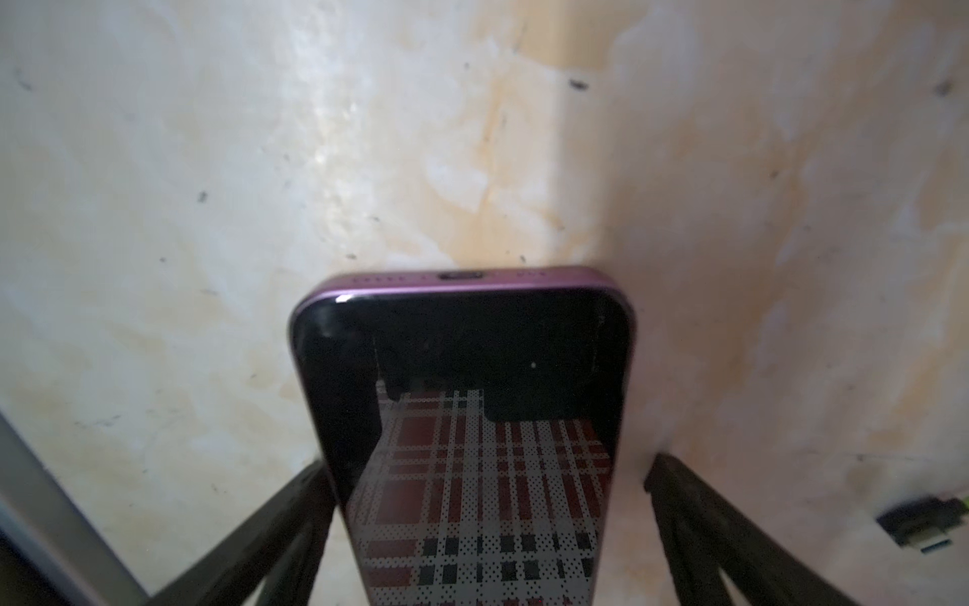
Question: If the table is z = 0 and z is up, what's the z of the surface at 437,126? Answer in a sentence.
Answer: It's 0 millimetres up.

